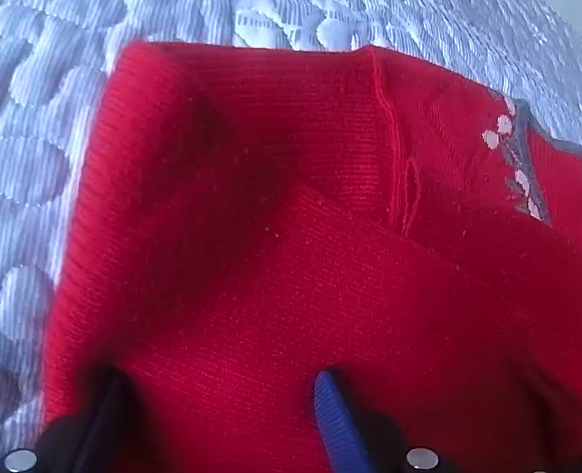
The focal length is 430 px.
Which of pixel (90, 62) and pixel (545, 348) is at the greater distance from the camera? Pixel (545, 348)
Compute the depth difference, pixel (433, 25) minus pixel (435, 241). Give it in m. Round it. 0.06 m
Depth of pixel (399, 330) from the viewer, in m? Round it. 0.12 m
How far does pixel (78, 362) lie from the point of view of this shot, in m? Round it. 0.09 m
In this photo, does pixel (103, 36) lie less than 0.18 m from the point the shot was taken from? Yep
